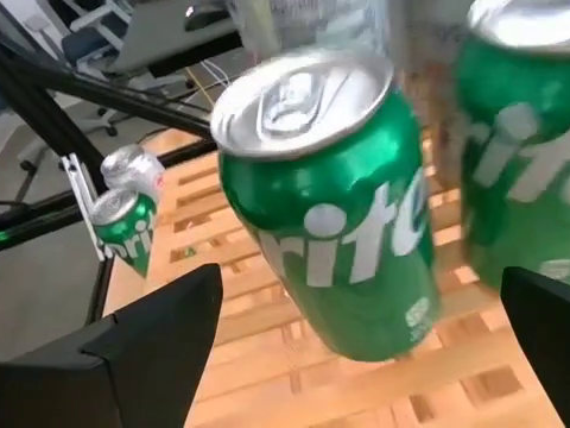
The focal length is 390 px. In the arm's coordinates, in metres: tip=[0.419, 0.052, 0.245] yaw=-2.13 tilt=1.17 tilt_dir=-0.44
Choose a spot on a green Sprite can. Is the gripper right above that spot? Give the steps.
Green Sprite can: pixel (316, 131)
Going straight down, the gripper lands at: (412, 389)
Gap right in the image ≈ -0.006 m
Gap up in the image ≈ 0.020 m
Image right, in the arm's axes = (cos(yaw), sin(yaw)) = (cos(-2.13), sin(-2.13)) = (-0.531, -0.848)
Image up, in the arm's axes = (-sin(yaw), cos(yaw)) = (0.848, -0.531)
Move = gap right · image right + gap up · image up = -0.006 · (-0.531, -0.848) + 0.020 · (0.848, -0.531) = (0.020, -0.006) m
Goal = tip + move = (0.419, 0.052) + (0.020, -0.006) = (0.439, 0.046) m
Distance to move = √(0.020² + (-0.006)²) = 0.021 m
Lined up (within 0.02 m)? 0.021 ≥ 0.02, so no
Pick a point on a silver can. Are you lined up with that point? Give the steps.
Silver can: pixel (131, 167)
Going straight down, the gripper lands at: (412, 389)
Gap right in the image ≈ -0.289 m
Gap up in the image ≈ 0.290 m
Image right, in the arm's axes = (cos(yaw), sin(yaw)) = (cos(-2.13), sin(-2.13)) = (-0.531, -0.848)
Image up, in the arm's axes = (-sin(yaw), cos(yaw)) = (0.848, -0.531)
Move = gap right · image right + gap up · image up = -0.289 · (-0.531, -0.848) + 0.290 · (0.848, -0.531) = (0.399, 0.091) m
Goal = tip + move = (0.419, 0.052) + (0.399, 0.091) = (0.818, 0.143) m
Distance to move = √(0.399² + 0.091²) = 0.409 m
Lined up (within 0.02 m)? 0.409 ≥ 0.02, so no
